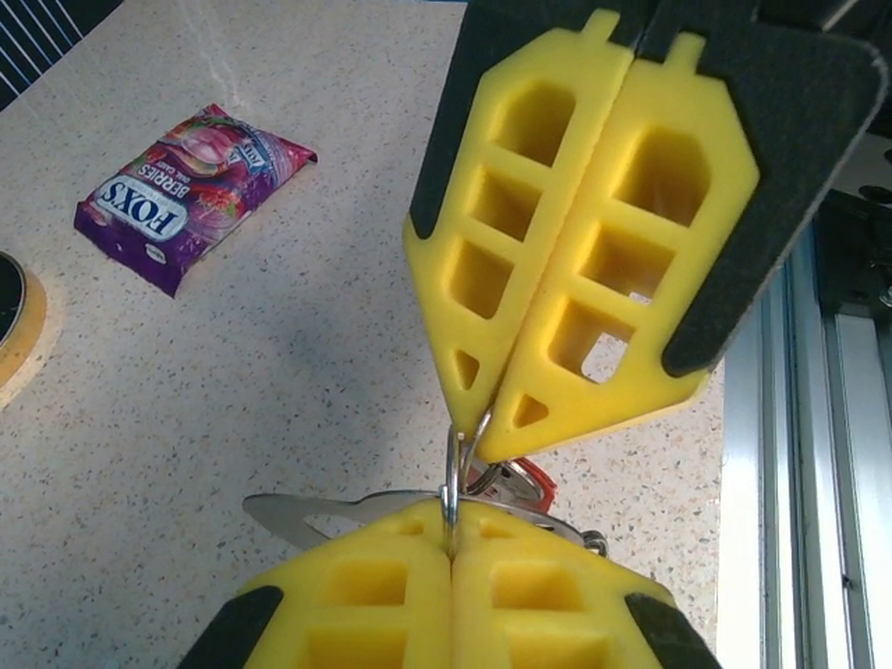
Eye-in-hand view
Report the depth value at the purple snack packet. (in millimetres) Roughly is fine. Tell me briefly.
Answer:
411 mm from the camera.
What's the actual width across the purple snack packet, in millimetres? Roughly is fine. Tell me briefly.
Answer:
I'd say 150 mm.
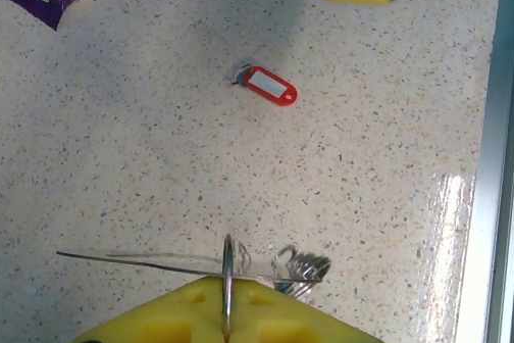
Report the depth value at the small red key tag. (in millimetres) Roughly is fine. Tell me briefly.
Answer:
330 mm from the camera.
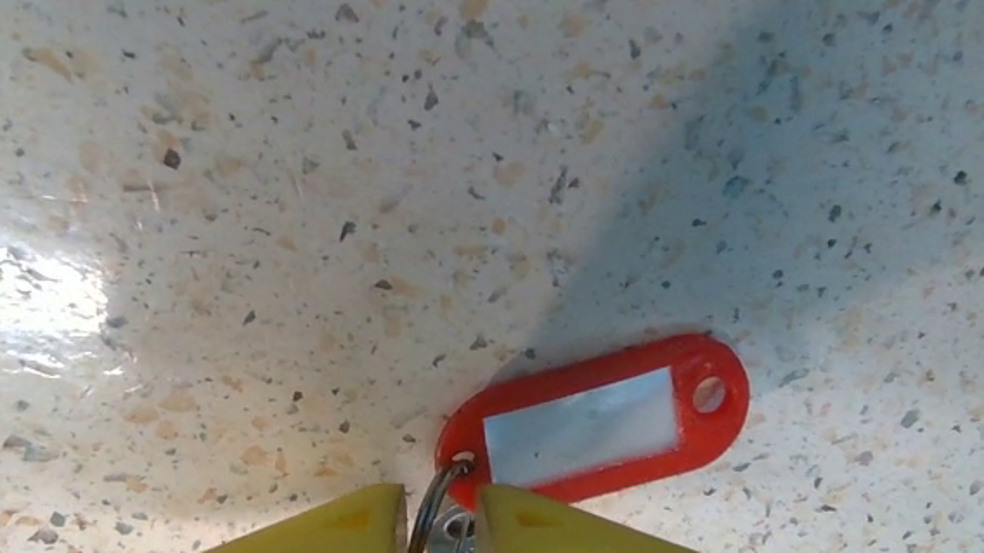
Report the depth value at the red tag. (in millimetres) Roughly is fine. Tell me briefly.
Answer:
105 mm from the camera.
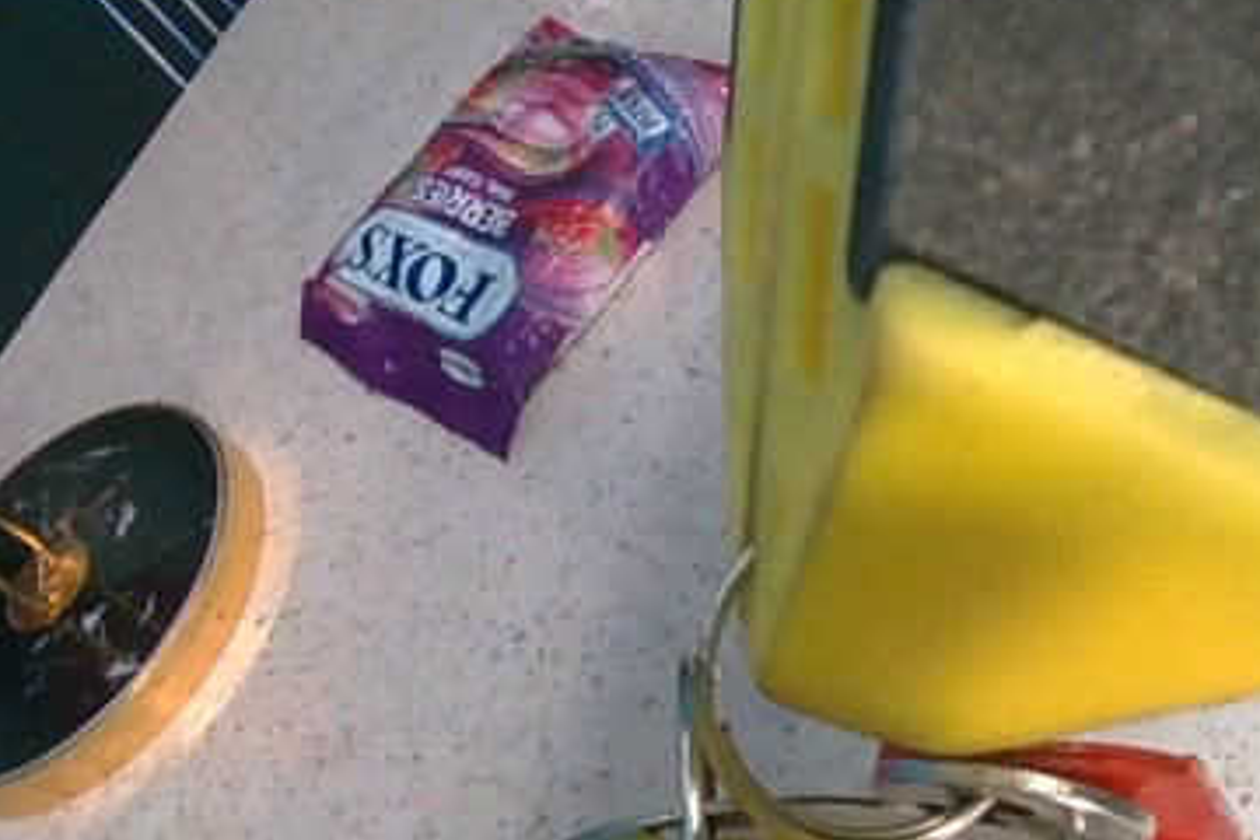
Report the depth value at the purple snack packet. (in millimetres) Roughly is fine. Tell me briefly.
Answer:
470 mm from the camera.
